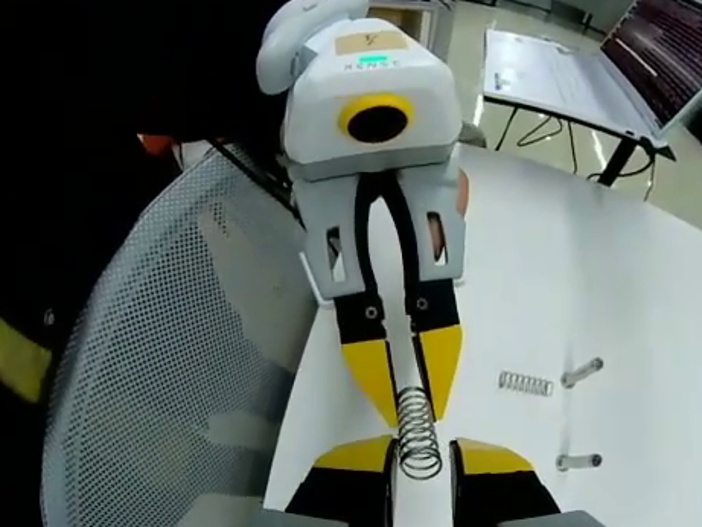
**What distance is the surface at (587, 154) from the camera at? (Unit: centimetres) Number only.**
163.1

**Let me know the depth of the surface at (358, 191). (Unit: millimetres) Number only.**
158

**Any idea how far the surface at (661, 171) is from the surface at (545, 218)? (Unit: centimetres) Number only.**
262.3

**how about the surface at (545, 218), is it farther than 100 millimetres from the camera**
yes

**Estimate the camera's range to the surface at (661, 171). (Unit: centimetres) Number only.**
162.5

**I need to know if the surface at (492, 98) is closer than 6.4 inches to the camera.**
no

